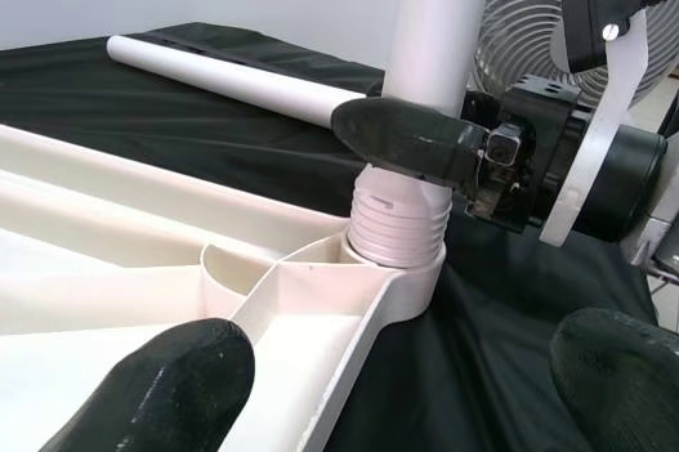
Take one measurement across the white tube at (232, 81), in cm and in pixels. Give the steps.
Real span ≈ 2.8 cm
Opposite edges: (229, 96), (237, 65)
Apparent span = √((237 - 229)² + (96 - 65)²) = 32 px
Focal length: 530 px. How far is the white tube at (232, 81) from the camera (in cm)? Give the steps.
Distance from the camera = focal length × real span / apparent span = 530 × 2.8 / 32 = 46.4 cm
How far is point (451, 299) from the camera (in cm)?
28.2
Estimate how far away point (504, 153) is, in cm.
20.3
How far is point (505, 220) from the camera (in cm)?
23.0
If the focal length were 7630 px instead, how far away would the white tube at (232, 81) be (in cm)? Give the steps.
Distance from the camera = focal length × real span / apparent span = 7630 × 2.8 / 32 = 667.6 cm
